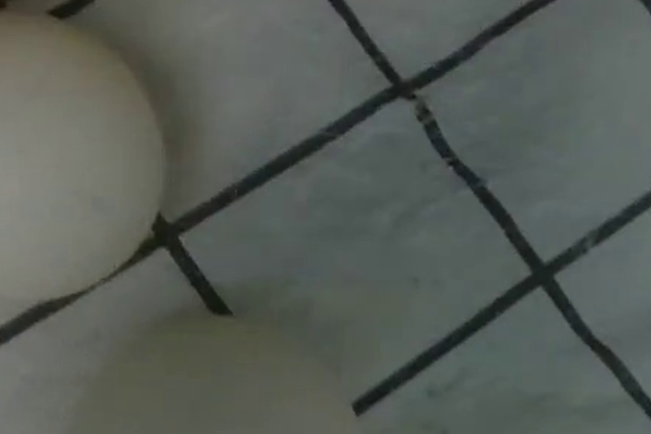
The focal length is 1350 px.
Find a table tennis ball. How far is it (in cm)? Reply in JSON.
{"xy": [14, 141], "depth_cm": 18.0}
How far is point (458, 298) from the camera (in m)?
0.22
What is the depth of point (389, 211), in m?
0.22
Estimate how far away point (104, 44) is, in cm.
19.6
